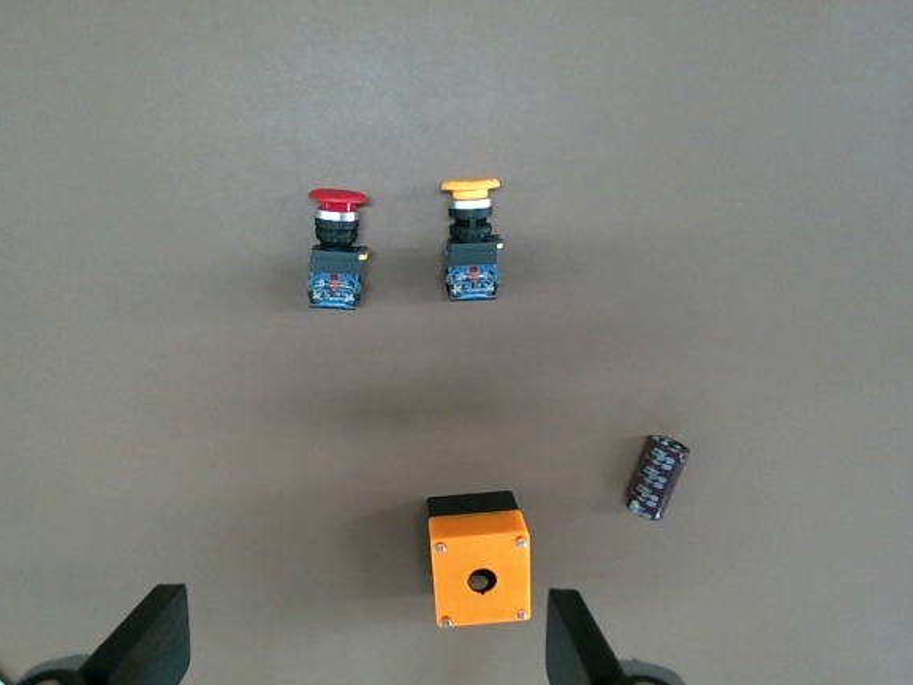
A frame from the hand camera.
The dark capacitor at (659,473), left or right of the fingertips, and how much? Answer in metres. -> 0.204 metres right.
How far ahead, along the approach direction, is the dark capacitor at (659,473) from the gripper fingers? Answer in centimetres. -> 30.4 centimetres.
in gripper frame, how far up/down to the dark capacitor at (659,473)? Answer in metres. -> 0.047 metres down.
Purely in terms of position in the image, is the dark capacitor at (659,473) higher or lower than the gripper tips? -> Higher.
